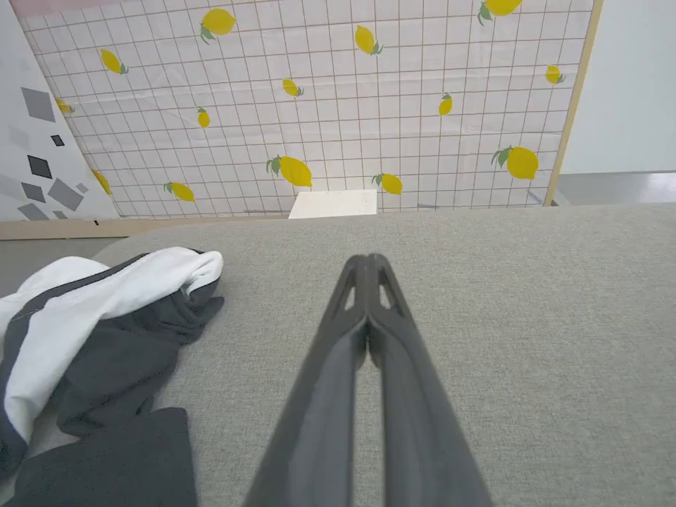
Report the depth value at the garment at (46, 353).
22.6cm.
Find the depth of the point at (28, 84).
84.0cm.
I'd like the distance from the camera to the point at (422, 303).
29.0cm.
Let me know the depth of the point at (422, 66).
74.9cm.
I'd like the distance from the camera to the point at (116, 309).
24.2cm.
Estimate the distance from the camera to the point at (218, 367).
26.4cm.
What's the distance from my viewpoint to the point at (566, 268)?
30.6cm.
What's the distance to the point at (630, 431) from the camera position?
19.2cm.
